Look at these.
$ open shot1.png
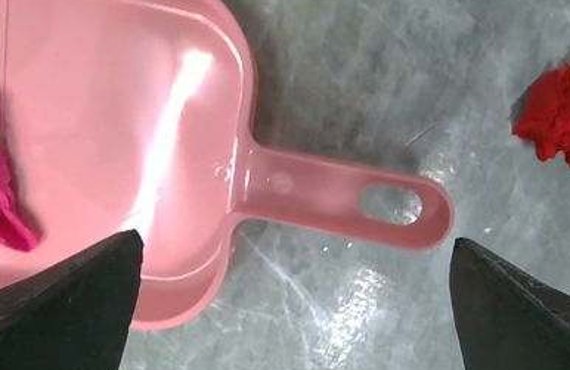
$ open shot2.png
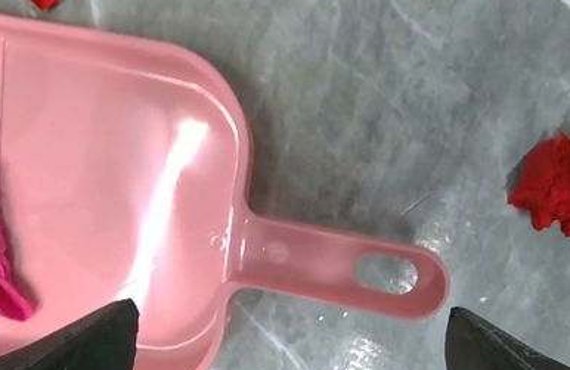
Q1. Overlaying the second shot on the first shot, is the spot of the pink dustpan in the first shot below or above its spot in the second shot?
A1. Above.

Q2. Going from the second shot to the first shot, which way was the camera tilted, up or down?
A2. Down.

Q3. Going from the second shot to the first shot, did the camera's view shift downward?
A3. Yes.

